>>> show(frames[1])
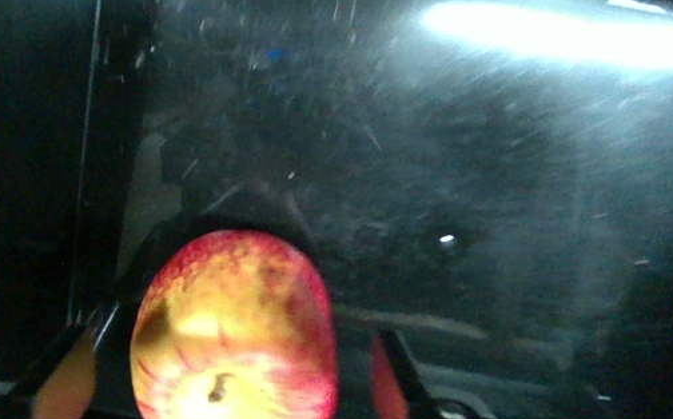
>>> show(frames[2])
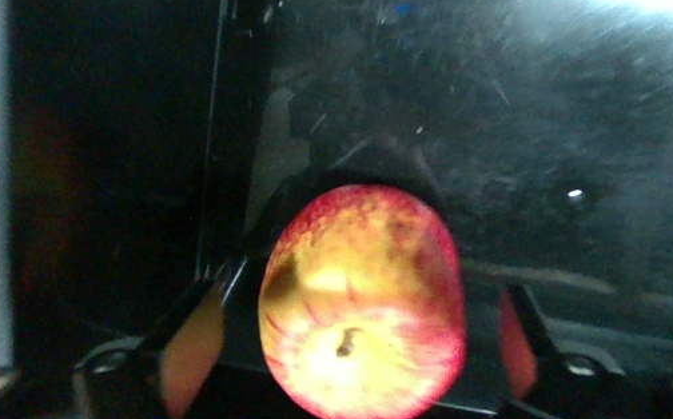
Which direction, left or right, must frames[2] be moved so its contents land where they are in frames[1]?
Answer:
left
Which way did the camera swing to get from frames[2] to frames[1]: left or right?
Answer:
right
